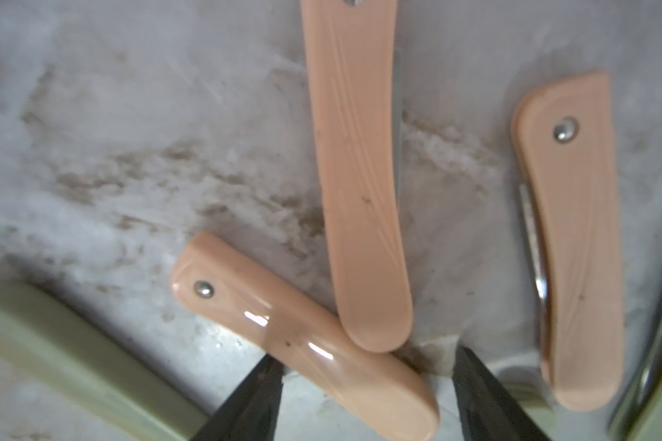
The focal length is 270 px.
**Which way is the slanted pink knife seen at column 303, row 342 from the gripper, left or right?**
left

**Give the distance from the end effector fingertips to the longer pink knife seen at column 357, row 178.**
about 0.06 m

